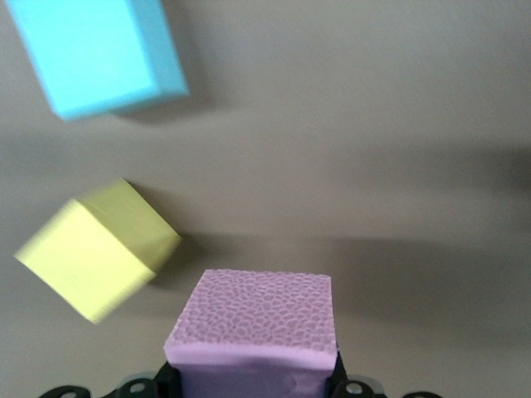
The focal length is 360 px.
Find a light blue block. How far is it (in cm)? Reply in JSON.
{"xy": [96, 52], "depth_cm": 18.5}
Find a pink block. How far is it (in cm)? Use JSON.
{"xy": [252, 360], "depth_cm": 12.5}
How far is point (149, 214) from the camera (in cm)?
26.6
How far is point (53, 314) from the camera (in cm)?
31.3
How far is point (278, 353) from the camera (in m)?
0.125
